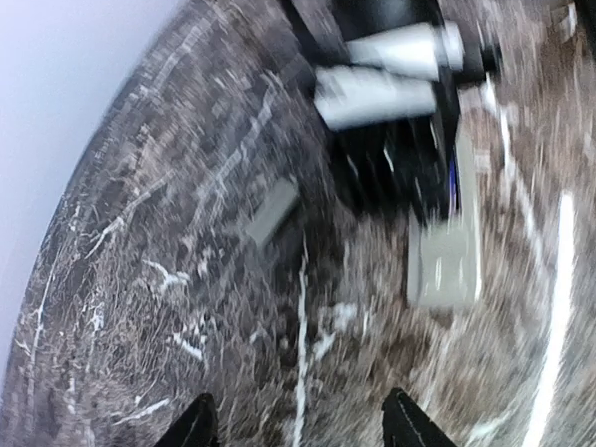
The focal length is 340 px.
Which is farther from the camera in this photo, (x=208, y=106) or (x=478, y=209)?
(x=208, y=106)

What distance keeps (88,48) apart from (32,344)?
515mm

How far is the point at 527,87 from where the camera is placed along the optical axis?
9.28 inches

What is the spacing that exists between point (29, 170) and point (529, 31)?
71.5 cm

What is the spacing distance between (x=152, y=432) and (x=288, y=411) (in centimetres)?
13.9

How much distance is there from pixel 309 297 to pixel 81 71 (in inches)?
22.71

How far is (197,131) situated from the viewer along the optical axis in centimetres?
37.6

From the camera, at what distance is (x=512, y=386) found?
16.7cm

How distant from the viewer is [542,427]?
0.147m

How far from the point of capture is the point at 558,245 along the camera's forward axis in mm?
186

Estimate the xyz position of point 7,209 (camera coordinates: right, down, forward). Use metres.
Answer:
(-0.471, -0.024, 0.417)

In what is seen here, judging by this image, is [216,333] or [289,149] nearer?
[216,333]

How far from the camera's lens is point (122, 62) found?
0.567m

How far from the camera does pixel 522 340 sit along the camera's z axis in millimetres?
175

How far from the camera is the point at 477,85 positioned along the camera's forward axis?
170 mm

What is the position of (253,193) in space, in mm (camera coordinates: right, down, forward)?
(-40, -27, 304)

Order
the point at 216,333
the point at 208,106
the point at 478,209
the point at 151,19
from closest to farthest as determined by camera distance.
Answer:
1. the point at 478,209
2. the point at 216,333
3. the point at 208,106
4. the point at 151,19

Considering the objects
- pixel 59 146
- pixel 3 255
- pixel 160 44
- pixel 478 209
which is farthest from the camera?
pixel 160 44

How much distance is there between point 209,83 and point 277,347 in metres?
0.336

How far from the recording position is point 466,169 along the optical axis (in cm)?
22.7

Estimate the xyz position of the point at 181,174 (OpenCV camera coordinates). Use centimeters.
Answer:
(-12.7, -5.4, 35.7)

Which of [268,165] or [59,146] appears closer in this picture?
[268,165]

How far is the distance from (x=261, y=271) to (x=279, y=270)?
0.016 metres
